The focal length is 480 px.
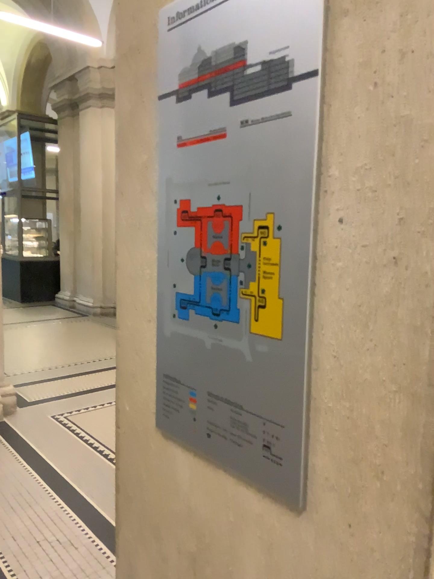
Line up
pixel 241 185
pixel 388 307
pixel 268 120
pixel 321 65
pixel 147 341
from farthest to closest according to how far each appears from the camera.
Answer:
pixel 147 341
pixel 241 185
pixel 268 120
pixel 321 65
pixel 388 307

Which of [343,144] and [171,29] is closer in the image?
[343,144]

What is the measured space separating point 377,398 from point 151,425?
62 cm

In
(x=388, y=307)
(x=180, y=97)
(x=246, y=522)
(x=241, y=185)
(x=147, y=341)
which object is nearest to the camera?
(x=388, y=307)

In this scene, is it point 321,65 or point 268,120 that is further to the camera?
point 268,120

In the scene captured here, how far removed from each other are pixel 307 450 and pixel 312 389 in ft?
0.34

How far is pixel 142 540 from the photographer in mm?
1182

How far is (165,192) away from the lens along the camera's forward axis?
3.33 feet

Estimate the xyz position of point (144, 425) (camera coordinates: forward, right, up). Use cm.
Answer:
(115, -17, -34)

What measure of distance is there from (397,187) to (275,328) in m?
0.30

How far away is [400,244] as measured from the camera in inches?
24.9

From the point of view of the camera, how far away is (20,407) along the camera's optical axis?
170 inches

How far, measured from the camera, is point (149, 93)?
3.50ft

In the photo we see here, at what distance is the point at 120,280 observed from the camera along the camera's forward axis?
122 cm

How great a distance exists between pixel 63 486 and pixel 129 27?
2.76m

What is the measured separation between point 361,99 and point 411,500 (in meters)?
0.55

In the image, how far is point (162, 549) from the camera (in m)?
1.12

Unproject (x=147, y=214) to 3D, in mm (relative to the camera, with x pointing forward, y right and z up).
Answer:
(1087, -158, 156)

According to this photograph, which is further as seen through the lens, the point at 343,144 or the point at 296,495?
the point at 296,495

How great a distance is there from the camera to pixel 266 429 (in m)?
0.82

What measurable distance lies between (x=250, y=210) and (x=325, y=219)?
0.49 ft

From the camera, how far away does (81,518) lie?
268cm

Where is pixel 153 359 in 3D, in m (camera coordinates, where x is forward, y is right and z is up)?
(1.09, -0.14, -0.17)
